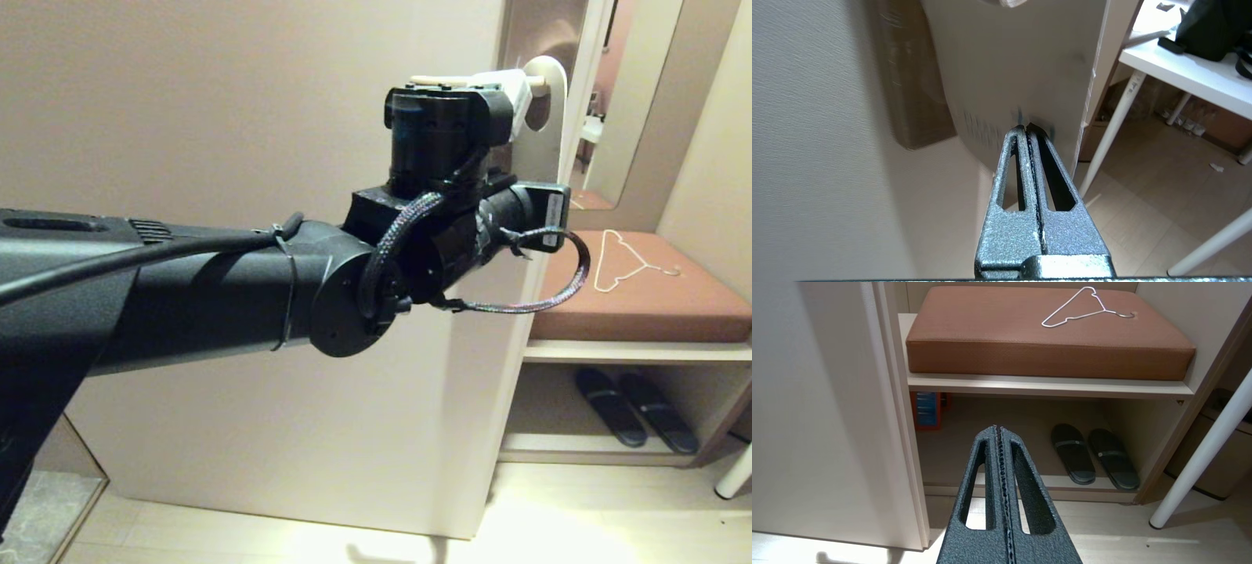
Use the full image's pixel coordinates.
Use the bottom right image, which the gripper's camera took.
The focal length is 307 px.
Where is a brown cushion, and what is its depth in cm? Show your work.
Position in the image: (1041, 334)
Edges: (911, 328), (1185, 336)
Size in pixels = √((1185 - 911)² + (336 - 328)²) = 274 px
True size ≈ 67.9 cm
Distance from the camera = focal length · true size / size in pixels = 307 · 67.9 / 274 = 76.1 cm
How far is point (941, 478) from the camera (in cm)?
102.9
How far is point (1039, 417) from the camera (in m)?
1.227
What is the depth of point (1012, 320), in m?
0.806
